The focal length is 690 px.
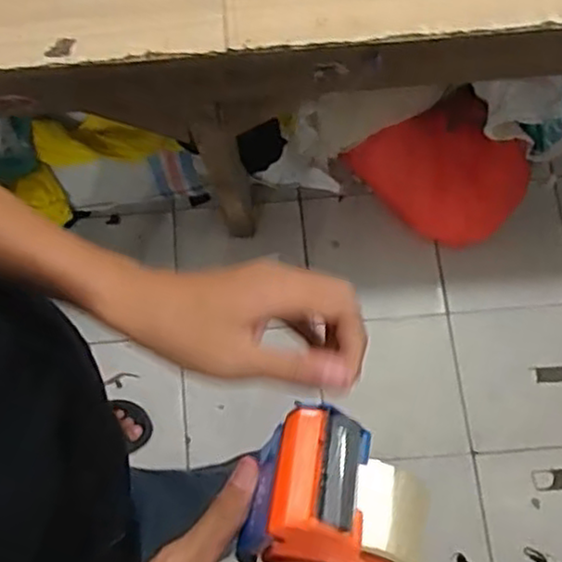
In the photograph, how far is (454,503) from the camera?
1503mm

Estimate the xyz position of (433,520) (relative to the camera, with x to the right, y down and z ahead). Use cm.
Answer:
(31.0, 49.0, 149.3)

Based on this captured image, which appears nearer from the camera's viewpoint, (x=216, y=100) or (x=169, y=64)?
(x=169, y=64)

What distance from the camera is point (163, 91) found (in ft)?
2.864

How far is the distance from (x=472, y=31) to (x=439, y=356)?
88.7 cm

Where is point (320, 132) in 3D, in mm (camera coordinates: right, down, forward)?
(74, -283, 1306)

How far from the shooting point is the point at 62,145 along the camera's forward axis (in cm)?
131.8

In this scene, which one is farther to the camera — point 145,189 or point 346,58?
point 145,189

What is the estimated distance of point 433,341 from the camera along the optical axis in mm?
1589

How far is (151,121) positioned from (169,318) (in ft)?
1.936

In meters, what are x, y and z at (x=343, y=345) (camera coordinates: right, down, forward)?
(0.036, 0.038, 0.418)

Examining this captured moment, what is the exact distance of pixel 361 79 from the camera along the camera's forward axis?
89.5 centimetres

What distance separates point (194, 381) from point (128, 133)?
0.557 m

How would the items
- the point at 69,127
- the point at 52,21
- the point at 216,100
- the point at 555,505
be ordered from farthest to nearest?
the point at 555,505 → the point at 69,127 → the point at 216,100 → the point at 52,21

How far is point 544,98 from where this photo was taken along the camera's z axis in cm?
122.7

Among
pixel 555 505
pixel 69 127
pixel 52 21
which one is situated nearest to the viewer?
pixel 52 21

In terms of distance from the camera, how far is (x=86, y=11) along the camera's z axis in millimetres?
815

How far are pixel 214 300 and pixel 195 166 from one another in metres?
1.011

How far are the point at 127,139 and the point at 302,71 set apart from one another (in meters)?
0.524

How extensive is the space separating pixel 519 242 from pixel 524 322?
0.179 meters

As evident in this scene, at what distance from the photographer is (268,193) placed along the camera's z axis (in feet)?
5.062

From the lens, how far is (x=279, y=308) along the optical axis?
1.358 feet

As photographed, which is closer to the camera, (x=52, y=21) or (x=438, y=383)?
(x=52, y=21)
